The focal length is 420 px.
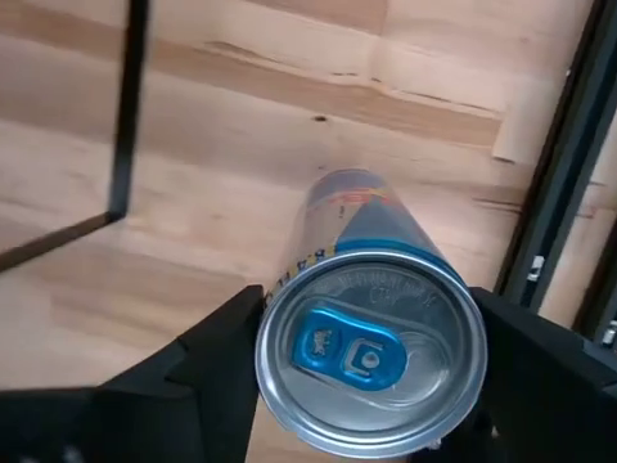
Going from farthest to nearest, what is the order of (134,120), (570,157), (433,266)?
(134,120) > (570,157) > (433,266)

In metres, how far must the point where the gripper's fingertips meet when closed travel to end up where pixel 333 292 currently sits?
0.024

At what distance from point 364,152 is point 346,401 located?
6.37 inches

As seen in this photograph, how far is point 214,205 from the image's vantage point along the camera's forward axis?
0.795 feet

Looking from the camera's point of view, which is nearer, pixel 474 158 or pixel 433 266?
pixel 433 266

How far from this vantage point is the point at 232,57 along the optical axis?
0.221m

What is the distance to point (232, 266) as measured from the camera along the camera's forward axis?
251 millimetres

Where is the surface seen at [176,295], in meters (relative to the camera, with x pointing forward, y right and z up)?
(0.258, -0.079, -0.039)

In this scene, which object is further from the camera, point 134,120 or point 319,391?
point 134,120

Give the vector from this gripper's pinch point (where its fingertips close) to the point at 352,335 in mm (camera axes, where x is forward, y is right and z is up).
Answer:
(-22, -9, -3)

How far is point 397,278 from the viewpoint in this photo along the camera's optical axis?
8.7cm

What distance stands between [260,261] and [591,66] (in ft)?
0.665

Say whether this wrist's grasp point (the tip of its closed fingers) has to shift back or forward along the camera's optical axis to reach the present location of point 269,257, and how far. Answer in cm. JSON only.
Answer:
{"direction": "forward", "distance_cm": 14.0}

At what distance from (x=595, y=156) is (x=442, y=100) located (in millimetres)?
84

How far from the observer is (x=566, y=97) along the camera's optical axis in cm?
20.9

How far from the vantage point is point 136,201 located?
0.244 metres

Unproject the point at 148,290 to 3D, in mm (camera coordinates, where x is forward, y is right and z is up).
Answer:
(258, -96, -35)

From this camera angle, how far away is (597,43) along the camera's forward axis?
7.63 inches

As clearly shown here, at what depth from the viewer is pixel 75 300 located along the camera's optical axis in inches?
10.37

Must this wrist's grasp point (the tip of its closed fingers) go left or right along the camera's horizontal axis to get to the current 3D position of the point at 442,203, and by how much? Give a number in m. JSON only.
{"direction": "right", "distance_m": 0.059}

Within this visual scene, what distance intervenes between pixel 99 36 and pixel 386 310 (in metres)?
0.219

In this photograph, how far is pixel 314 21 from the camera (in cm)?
21.4

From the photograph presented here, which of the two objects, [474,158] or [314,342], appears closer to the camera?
[314,342]

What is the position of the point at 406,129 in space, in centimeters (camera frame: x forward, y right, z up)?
(22.4, 5.4, 5.6)

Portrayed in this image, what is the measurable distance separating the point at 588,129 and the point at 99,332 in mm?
303

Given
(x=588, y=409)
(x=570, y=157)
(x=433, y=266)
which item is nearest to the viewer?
(x=588, y=409)

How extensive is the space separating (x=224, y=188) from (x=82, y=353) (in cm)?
14.3
